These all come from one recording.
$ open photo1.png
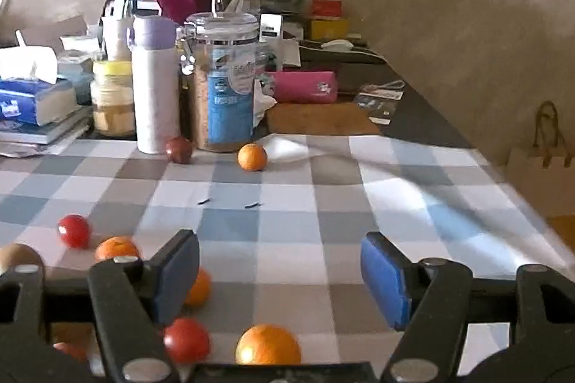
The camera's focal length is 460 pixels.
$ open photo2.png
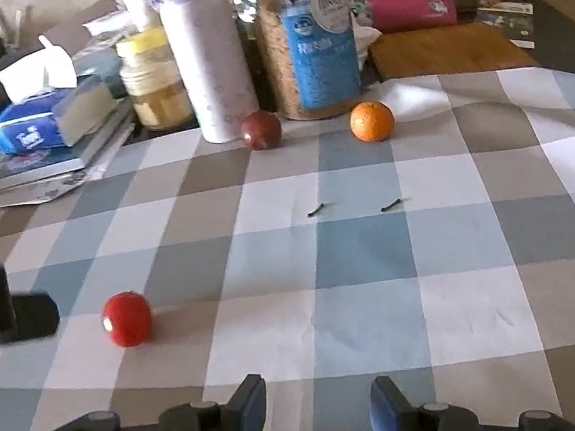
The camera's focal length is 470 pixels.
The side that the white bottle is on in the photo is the left.
